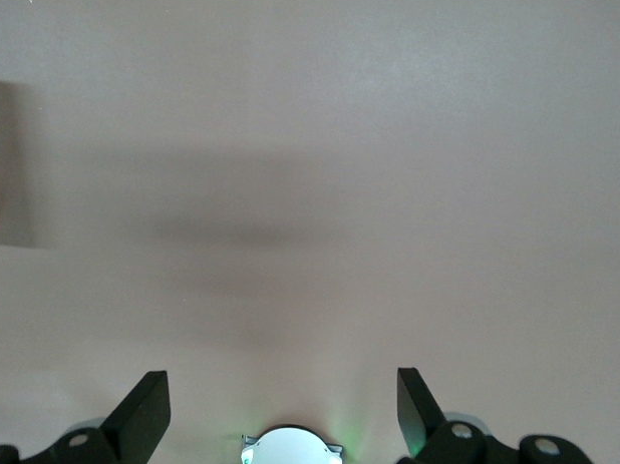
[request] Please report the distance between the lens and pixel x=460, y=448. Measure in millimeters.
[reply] 97
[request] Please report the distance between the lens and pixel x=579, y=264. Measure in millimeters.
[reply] 575
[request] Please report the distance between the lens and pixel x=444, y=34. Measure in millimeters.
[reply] 495
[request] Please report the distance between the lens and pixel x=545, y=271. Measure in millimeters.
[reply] 582
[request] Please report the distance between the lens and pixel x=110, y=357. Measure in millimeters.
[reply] 674
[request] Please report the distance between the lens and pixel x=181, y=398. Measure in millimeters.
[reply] 692
